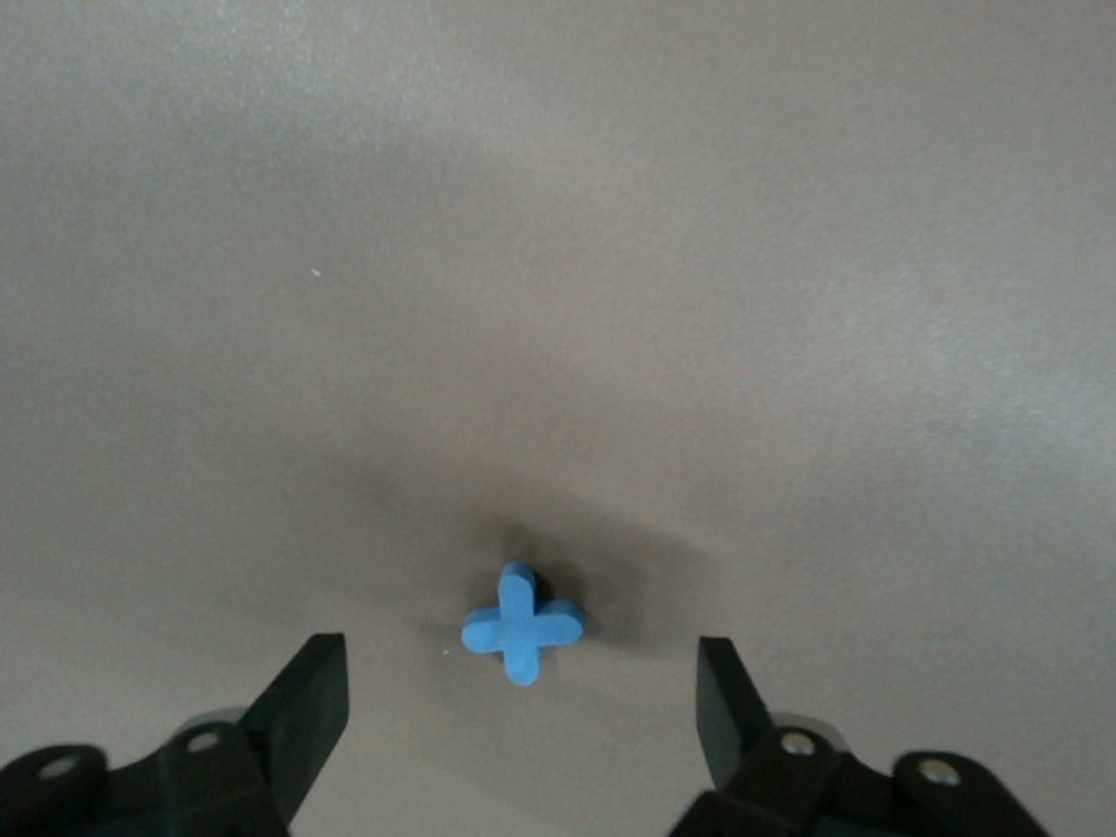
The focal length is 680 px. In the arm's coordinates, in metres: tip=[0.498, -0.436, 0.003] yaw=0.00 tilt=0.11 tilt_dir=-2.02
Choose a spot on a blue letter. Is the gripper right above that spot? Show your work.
Blue letter: pixel (522, 626)
Where the gripper would land: (521, 680)
Gap right in the picture ≈ 0.000 m
Gap up in the picture ≈ 0.014 m
Picture right, in the arm's axes = (cos(yaw), sin(yaw)) = (cos(0.00), sin(0.00)) = (1.000, 0.000)
Picture up, in the arm's axes = (-sin(yaw), cos(yaw)) = (0.000, 1.000)
Move = gap right × picture right + gap up × picture up = 0.000 × (1.000, 0.000) + 0.014 × (0.000, 1.000) = (0.000, 0.014) m
New position = tip + move = (0.498, -0.436) + (0.000, 0.014) = (0.498, -0.422) m
Length of the move = √(0.000² + 0.014²) = 0.014 m
Lined up (within 0.02 m)? 0.014 < 0.02, so yes
